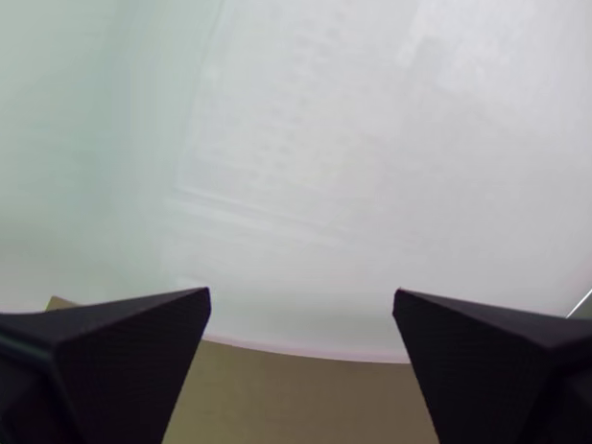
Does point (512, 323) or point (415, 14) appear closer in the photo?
point (512, 323)

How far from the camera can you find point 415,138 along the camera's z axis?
1.341 ft

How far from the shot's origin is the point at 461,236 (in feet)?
1.718

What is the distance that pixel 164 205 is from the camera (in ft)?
1.411

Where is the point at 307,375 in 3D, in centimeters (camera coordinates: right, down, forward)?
(2.1, 29.6, 59.0)

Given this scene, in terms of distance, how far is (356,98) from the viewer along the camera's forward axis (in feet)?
1.216

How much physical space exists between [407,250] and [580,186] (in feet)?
1.353

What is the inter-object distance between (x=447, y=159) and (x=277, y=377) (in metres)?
0.470

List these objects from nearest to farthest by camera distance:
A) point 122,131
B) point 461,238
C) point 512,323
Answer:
1. point 512,323
2. point 122,131
3. point 461,238

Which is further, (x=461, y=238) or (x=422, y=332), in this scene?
(x=461, y=238)

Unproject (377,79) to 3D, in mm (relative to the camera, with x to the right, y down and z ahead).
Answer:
(96, -169, 358)

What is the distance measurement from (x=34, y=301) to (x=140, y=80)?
526 mm

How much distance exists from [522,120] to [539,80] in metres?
0.071

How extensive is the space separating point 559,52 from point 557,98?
0.078 meters

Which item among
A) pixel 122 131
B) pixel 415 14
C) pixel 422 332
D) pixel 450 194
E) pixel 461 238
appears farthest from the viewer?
pixel 461 238

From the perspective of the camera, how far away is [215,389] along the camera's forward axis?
0.498 metres

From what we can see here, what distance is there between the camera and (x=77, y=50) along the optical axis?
0.291 m

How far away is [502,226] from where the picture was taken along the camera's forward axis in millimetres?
522

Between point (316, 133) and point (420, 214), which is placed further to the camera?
point (420, 214)

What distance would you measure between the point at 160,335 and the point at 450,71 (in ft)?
1.380

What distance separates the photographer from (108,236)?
44.9cm

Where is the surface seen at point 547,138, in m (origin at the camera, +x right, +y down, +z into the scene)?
(0.414, -0.135, 0.418)

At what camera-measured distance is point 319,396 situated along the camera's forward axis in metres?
0.561
